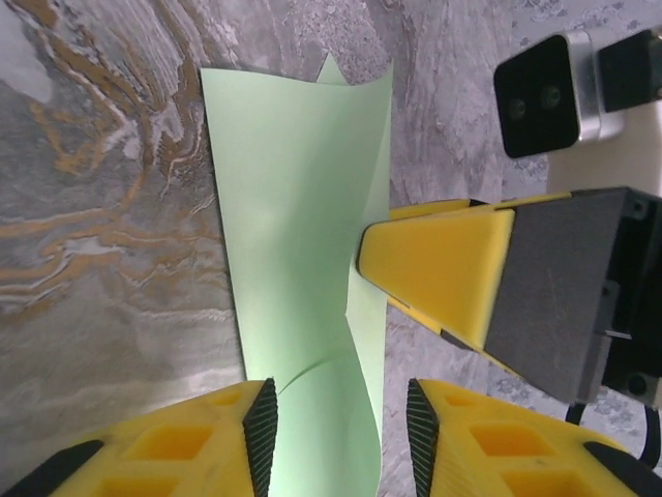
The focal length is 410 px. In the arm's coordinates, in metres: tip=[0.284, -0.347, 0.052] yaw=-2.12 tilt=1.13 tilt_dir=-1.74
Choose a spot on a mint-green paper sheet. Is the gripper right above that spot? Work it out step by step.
Mint-green paper sheet: at (300, 149)
Going straight down, the gripper lands at: (219, 372)
Error right in the image ~ 0.035 m
Error up in the image ~ 0.063 m
Image right, in the arm's axes = (cos(yaw), sin(yaw)) = (cos(-2.12), sin(-2.12)) = (-0.522, -0.853)
Image up, in the arm's axes = (-sin(yaw), cos(yaw)) = (0.853, -0.522)
Move = error right * image right + error up * image up = 0.035 * (-0.522, -0.853) + 0.063 * (0.853, -0.522) = (0.035, -0.063) m
Target = tip + move = (0.284, -0.347) + (0.035, -0.063) = (0.319, -0.410) m
Distance to move = sqrt(0.035**2 + (-0.063)**2) = 0.072 m
Lined up (within 0.02 m)? 0.072 >= 0.02, so no
